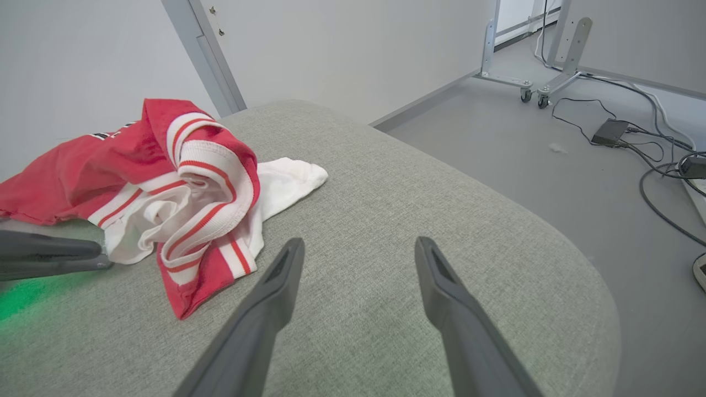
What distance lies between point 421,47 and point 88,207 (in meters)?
0.980

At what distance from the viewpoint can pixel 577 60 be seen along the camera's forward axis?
3.478 ft

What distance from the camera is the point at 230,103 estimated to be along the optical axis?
62.1 cm

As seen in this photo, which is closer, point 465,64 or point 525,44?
point 465,64

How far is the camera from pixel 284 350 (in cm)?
15.9

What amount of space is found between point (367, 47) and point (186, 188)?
29.82 inches

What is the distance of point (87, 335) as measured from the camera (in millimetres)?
172

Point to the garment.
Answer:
(182,182)

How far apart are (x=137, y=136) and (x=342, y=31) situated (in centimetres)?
67.6

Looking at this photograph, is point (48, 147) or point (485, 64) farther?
point (485, 64)

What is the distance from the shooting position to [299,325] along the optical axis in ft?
0.545

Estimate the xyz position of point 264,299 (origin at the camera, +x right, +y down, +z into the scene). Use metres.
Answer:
(-0.025, 0.029, 0.079)

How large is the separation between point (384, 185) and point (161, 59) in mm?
483

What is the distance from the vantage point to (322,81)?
74.6 centimetres

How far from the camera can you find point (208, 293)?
0.565 feet

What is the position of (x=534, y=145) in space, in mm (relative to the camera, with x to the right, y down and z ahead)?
(618, -177, 911)

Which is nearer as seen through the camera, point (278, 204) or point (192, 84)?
point (278, 204)

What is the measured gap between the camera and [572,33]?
3.353 feet
